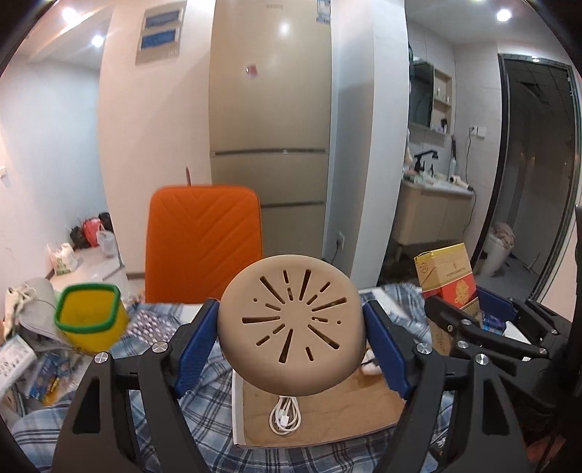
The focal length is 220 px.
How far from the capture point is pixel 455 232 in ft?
4.720

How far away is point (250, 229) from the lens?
1.784 ft

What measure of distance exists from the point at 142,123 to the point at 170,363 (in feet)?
5.156

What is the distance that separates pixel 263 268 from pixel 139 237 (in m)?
1.713

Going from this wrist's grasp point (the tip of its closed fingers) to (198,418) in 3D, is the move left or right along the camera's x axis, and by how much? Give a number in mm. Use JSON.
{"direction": "left", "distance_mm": 120}

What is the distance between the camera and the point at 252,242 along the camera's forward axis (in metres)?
0.549

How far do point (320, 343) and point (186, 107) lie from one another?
148.4 centimetres

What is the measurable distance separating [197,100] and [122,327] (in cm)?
133.7

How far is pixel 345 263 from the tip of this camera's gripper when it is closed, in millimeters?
1372

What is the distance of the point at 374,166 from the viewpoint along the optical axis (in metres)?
1.070

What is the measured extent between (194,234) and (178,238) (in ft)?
0.173

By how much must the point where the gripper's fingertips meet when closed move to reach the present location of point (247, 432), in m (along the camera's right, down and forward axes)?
(-0.052, 0.200, 0.069)

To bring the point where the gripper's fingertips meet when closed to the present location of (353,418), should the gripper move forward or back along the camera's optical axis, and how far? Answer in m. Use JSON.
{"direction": "forward", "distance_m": 0.087}

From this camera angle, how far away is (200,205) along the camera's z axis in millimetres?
545

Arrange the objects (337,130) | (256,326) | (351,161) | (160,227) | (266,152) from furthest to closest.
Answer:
(337,130) > (351,161) > (266,152) > (160,227) > (256,326)

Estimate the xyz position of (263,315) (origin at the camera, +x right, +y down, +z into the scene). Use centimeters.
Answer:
(-1.2, 3.5, 10.2)

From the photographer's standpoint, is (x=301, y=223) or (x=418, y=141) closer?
(x=301, y=223)

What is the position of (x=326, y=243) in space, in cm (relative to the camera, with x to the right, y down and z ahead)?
(28.8, 0.9, 173.7)

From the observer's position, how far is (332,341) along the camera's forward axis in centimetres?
9.5

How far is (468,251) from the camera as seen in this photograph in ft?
5.023

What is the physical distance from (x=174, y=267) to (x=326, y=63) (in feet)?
3.246

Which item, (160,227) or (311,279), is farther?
(160,227)

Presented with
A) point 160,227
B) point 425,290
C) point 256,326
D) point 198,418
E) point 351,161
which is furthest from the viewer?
point 351,161

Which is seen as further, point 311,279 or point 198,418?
point 198,418

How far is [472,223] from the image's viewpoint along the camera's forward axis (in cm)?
146.1

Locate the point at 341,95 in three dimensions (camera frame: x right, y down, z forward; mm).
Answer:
(334, -966, 1208)

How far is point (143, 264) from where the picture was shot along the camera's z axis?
4.985 ft
